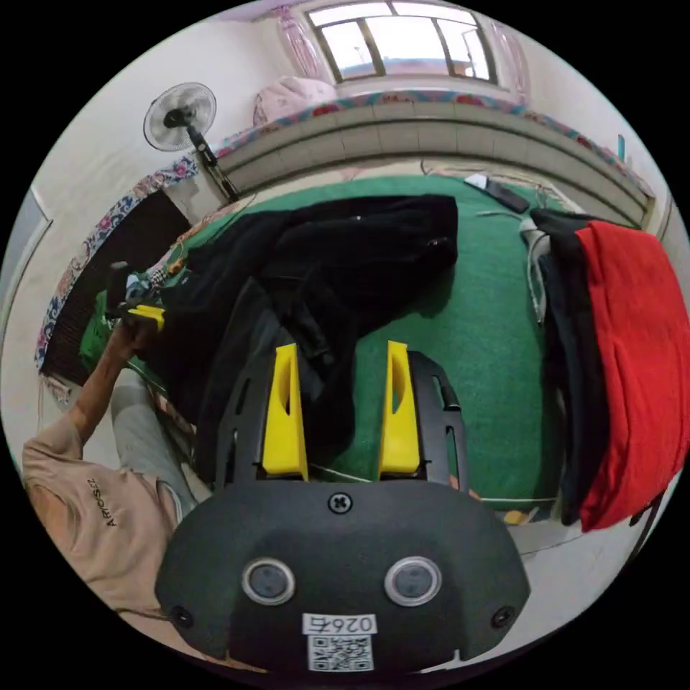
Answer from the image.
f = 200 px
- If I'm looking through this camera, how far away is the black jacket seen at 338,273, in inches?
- 12.8 inches
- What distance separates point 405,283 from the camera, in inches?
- 11.6 inches
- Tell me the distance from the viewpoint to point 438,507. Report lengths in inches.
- 1.6 inches
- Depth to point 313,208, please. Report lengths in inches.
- 17.7 inches
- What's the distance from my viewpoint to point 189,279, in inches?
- 20.4 inches
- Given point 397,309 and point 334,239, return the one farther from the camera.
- point 334,239
